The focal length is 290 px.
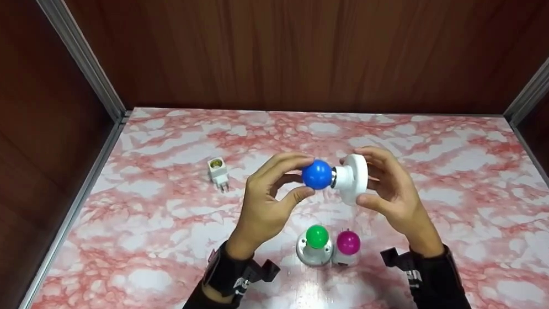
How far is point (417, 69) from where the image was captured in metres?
0.767

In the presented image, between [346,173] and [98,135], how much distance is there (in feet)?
2.484

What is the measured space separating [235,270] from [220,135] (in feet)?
1.538

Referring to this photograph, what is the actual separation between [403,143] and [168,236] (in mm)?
631

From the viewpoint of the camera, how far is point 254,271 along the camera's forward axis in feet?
1.380

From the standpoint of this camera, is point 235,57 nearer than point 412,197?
No

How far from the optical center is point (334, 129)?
2.680ft

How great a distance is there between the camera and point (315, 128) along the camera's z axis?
823mm

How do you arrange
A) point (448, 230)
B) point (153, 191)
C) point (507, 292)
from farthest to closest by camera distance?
1. point (153, 191)
2. point (448, 230)
3. point (507, 292)

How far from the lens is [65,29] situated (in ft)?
2.218

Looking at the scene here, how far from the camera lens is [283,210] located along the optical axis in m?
0.395

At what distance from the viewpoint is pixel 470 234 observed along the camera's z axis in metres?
0.620

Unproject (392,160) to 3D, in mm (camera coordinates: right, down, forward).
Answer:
(168, 8, 408)

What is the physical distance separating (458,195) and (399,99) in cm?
31.4

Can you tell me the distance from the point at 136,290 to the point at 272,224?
1.168 feet

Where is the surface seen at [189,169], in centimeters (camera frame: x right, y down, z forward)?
(-21.7, 3.6, 74.4)

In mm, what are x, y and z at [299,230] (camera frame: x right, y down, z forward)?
(55, 163, 629)

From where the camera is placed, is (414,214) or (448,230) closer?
(414,214)

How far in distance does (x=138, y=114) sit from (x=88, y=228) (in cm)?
35.6

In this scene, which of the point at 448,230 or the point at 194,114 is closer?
the point at 448,230

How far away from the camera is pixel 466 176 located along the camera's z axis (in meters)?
0.711

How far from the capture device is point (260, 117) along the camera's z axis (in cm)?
85.4

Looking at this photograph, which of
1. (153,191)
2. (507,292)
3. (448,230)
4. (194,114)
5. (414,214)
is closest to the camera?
(414,214)
